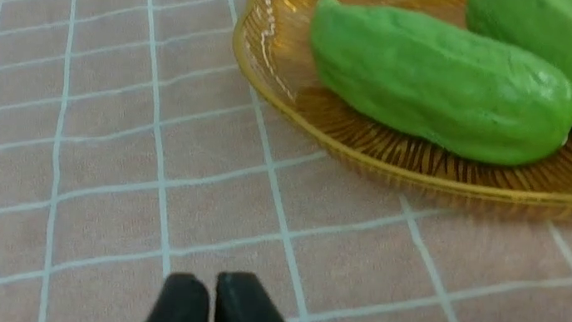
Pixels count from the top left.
<question>At what distance from the camera does the surface at column 521, row 109 appear? Roughly is fine. Write numbers in words.</question>
<answer>Twenty-eight centimetres</answer>
<question>What's the depth of the surface at column 17, row 169 in this frame? Roughly is fine. Write numbers in words.</question>
<answer>Thirty-three centimetres</answer>
<question>hey which is further back, the surface at column 380, row 232 or the surface at column 209, row 86</question>
<answer>The surface at column 209, row 86</answer>
<question>Can you tell how far the surface at column 353, row 36 is from the camera? Roughly is fine. Write numbers in words.</question>
<answer>Thirty-two centimetres</answer>
<question>If I'm looking through this camera, how far away is the surface at column 4, row 245? Roughly is fine. Write numbers in words.</question>
<answer>Thirty centimetres</answer>
<question>How far away does the surface at column 261, row 20 sit from the point where this was shot? Roughly is fine. Write numbers in words.</question>
<answer>Thirty-seven centimetres</answer>
